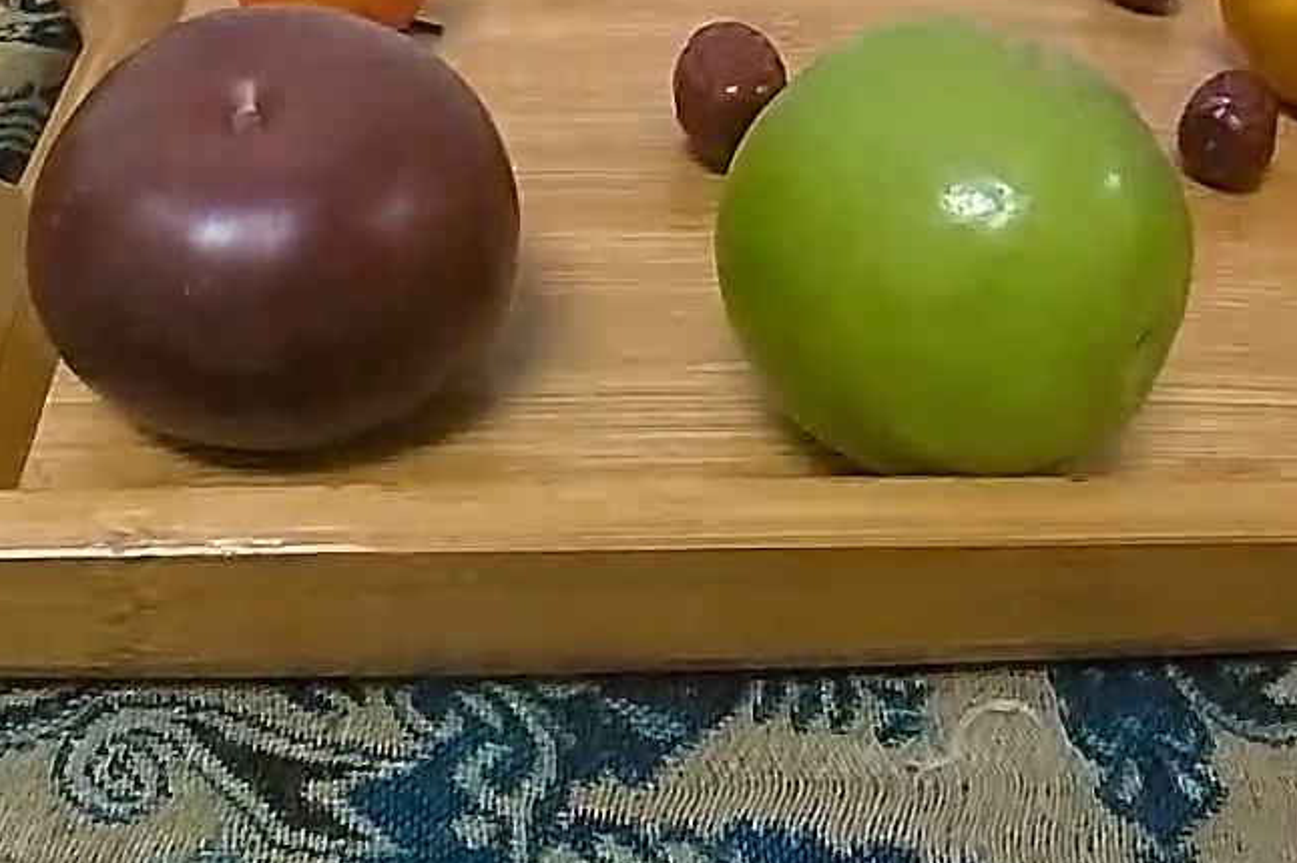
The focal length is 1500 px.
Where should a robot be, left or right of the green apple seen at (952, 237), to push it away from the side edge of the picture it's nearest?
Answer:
Right
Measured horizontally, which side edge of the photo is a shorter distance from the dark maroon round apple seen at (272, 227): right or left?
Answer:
Left
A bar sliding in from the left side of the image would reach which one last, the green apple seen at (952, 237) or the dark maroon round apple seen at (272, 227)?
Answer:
The green apple
